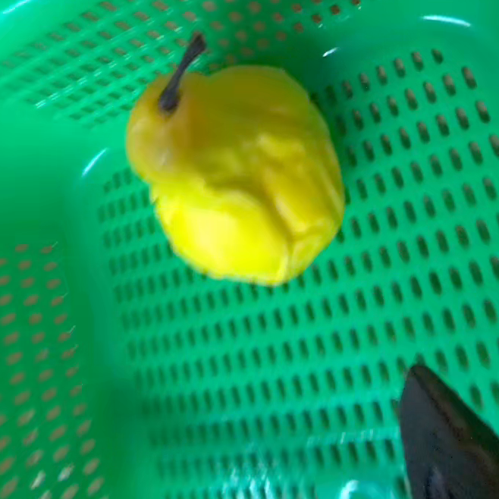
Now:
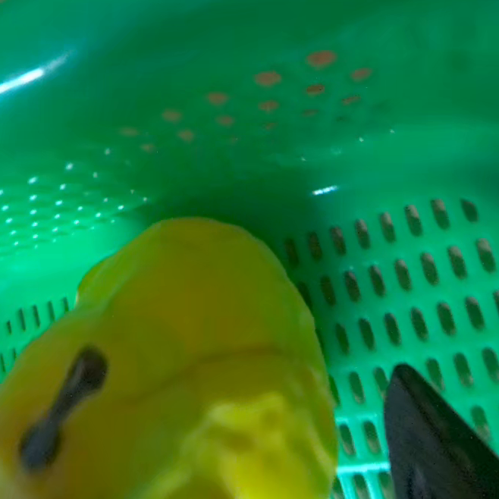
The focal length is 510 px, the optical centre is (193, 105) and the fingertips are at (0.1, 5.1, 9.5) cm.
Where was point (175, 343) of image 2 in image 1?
[238, 94]
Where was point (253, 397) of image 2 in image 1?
[285, 139]
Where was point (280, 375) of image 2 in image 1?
[303, 134]
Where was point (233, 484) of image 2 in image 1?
[273, 189]
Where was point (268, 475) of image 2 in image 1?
[295, 189]
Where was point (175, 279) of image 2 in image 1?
[240, 77]
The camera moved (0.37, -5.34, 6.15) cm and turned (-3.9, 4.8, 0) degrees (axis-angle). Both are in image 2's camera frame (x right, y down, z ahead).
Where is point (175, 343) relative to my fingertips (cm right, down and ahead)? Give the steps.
In image 1: (238, 94)
Lens distortion: small
Without the rotation = (238, 94) rotated by (3.9, -4.8, 0) degrees = (195, 59)
Shift in y = 59 - 343 = -284 px
Pixels from centre = 59 - 105 = -46 px
Depth = (focal length * move down - pixels from centre * move ahead) / shift = (510 * (-5.34) - (-46) * 6.15) / (-284) = (-2723.4 - (-282.9)) / (-284) = -2440.5 / (-284) = 8.6 cm
Right of the camera ≈ -0.3 cm
Down from the camera ≈ 3.7 cm
Offset = (right, down, depth) - fingertips = (-0.3, 3.7, 8.6) - (0.1, 5.1, 9.5) = (-0.4, -1.4, -0.9) cm
Would the fingertips close on that exact spot? maybe
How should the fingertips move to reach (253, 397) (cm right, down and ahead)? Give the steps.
In image 1: (285, 139)
Lens distortion: small
Without the rotation = (285, 139) rotated by (3.9, -4.8, 0) degrees = (241, 104)
Shift in y = 104 - 397 = -293 px
Pixels from centre = 104 - 105 = -1 px
Depth = (focal length * move down - pixels from centre * move ahead) / shift = (510 * (-5.34) - (-1) * 6.15) / (-293) = (-2723.4 - (-6.15)) / (-293) = -2717.25 / (-293) = 9.3 cm
Right of the camera ≈ 1.1 cm
Down from the camera ≈ 4.9 cm
Offset = (right, down, depth) - fingertips = (1.1, 4.9, 9.3) - (0.1, 5.1, 9.5) = (1.0, -0.2, -0.2) cm
Would the fingertips close on that exact spot? yes
